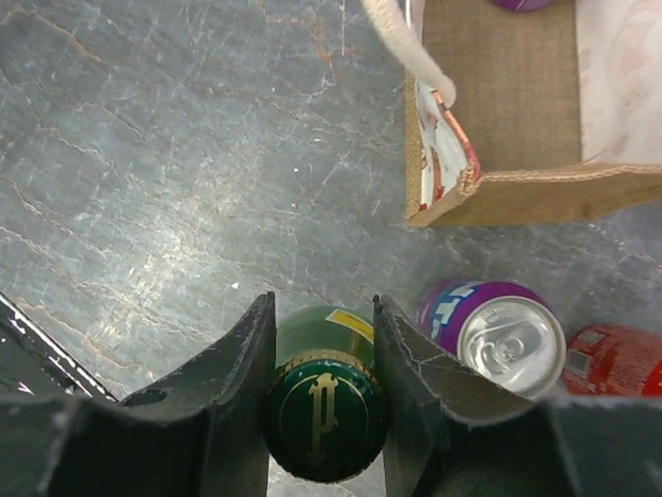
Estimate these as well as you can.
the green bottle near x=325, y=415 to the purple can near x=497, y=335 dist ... 16 centimetres.
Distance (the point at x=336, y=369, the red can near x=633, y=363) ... 24 centimetres.
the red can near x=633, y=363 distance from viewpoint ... 27 centimetres.
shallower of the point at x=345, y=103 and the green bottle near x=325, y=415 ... The green bottle near x=325, y=415.
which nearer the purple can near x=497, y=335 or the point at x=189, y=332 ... The purple can near x=497, y=335.
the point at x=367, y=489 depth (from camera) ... 35 centimetres.
